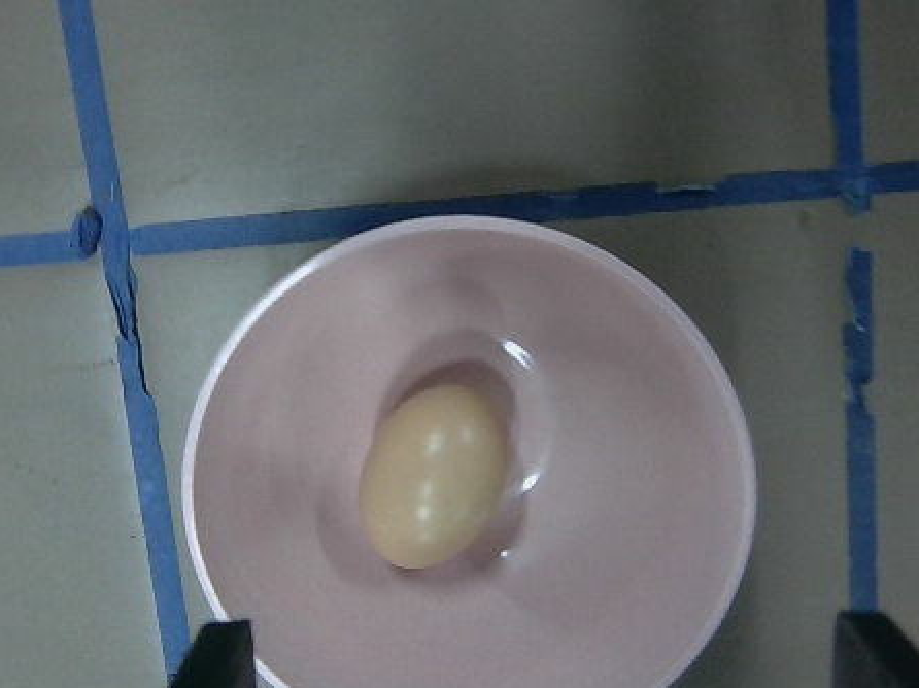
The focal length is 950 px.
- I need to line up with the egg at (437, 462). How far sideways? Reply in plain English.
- To line the gripper up with the egg at (437, 462), it needs to move 1.9 centimetres to the left.
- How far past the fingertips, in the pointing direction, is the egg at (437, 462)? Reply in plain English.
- In the gripper's forward direction, the gap from the tips to the egg at (437, 462) measures 10.4 centimetres.
